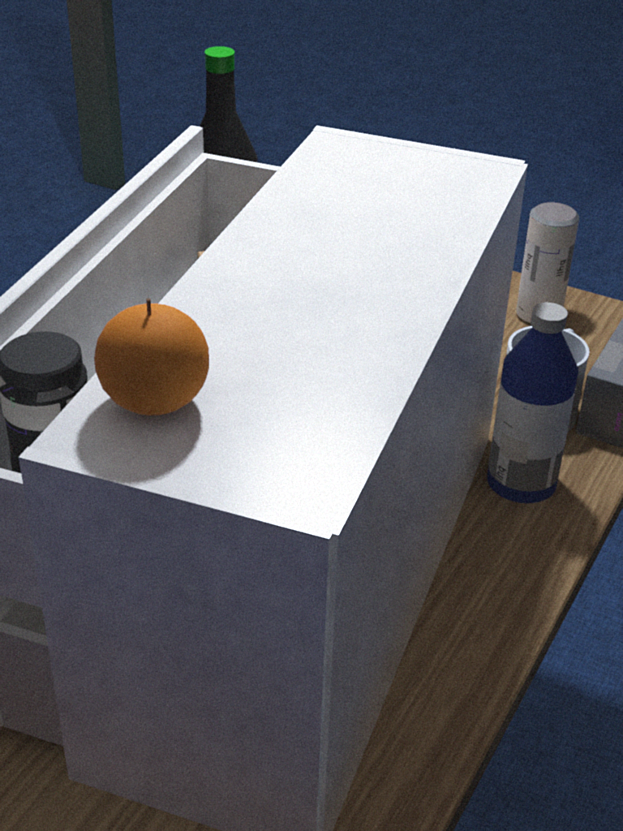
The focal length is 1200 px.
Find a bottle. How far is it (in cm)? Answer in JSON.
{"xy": [533, 410], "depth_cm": 106.6}
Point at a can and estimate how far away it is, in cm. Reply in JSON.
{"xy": [547, 257], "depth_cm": 132.3}
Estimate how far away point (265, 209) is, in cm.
95.0
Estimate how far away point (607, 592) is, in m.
2.071
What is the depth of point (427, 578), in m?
1.010
